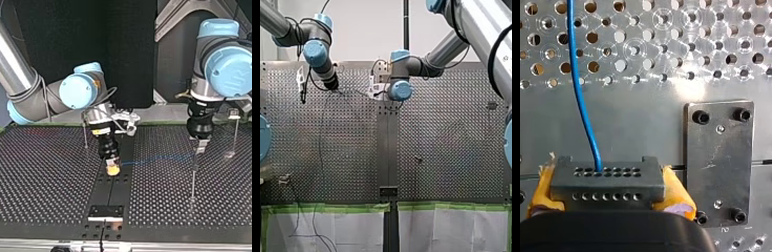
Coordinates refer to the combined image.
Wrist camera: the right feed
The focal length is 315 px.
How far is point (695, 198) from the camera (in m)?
0.250
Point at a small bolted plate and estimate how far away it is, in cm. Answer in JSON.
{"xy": [718, 162], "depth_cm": 24.4}
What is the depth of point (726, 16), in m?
0.225
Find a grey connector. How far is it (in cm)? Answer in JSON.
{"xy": [607, 178], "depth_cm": 11.6}
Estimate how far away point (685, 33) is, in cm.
22.6
